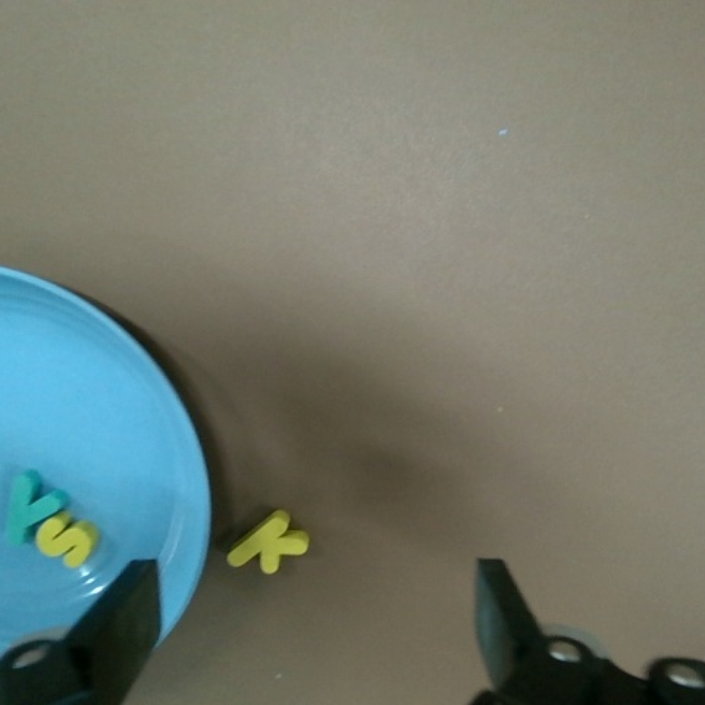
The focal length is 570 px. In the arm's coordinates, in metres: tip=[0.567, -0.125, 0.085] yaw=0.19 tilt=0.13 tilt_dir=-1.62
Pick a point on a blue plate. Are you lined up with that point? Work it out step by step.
Blue plate: pixel (8, 378)
Going straight down, the gripper lands at: (337, 452)
Error right in the image: about -0.147 m
Error up in the image: about 0.036 m
Image right, in the arm's axes = (cos(yaw), sin(yaw)) = (cos(0.19), sin(0.19)) = (0.982, 0.189)
Image up, in the arm's axes = (-sin(yaw), cos(yaw)) = (-0.189, 0.982)
Move = error right * image right + error up * image up = -0.147 * (0.982, 0.189) + 0.036 * (-0.189, 0.982) = (-0.151, 0.008) m
New position = tip + move = (0.567, -0.125) + (-0.151, 0.008) = (0.416, -0.117) m
Distance to move = sqrt((-0.151)^2 + 0.008^2) = 0.151 m
Lined up (within 0.02 m)? 0.151 >= 0.02, so no
